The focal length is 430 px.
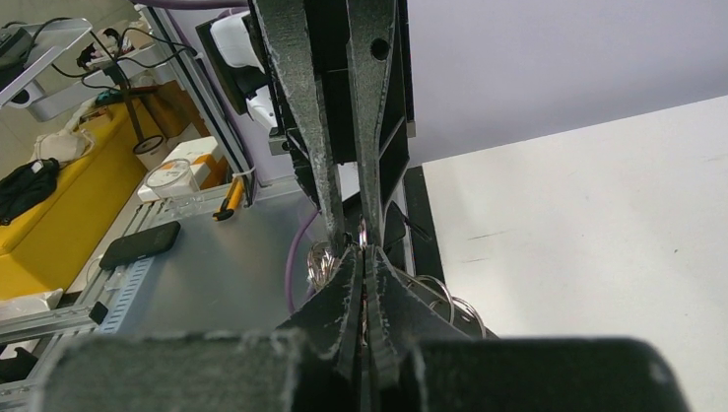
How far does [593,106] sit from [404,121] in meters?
0.661

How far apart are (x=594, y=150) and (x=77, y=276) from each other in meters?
2.393

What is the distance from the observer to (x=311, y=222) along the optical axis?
699mm

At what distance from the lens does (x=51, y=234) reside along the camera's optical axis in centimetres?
205.1

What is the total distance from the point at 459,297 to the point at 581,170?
0.954 ft

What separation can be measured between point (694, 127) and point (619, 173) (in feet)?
0.523

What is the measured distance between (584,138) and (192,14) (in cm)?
64.6

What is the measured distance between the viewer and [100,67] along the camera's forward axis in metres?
0.627

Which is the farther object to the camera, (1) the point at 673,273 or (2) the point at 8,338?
(2) the point at 8,338

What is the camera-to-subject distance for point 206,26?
0.493 metres

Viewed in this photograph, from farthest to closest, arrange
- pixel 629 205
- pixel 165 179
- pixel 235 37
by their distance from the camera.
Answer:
pixel 165 179, pixel 629 205, pixel 235 37

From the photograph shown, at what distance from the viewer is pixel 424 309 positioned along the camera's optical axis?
90 millimetres

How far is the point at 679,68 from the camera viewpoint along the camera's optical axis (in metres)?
0.692

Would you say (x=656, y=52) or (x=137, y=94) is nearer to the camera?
(x=656, y=52)

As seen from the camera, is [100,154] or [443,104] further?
[100,154]

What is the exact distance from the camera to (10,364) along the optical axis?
64.9 cm

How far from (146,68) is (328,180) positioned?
618mm

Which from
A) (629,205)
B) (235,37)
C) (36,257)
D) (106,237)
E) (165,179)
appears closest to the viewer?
(235,37)

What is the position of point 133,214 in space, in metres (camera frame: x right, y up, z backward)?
(-0.490, -0.018, -0.906)

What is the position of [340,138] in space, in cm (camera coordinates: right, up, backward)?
(-1.2, 3.5, -22.3)

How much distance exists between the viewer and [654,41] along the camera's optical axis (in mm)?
667

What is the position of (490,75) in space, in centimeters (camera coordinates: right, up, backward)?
(21.1, 21.8, -70.6)

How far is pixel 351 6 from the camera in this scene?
17.3 centimetres
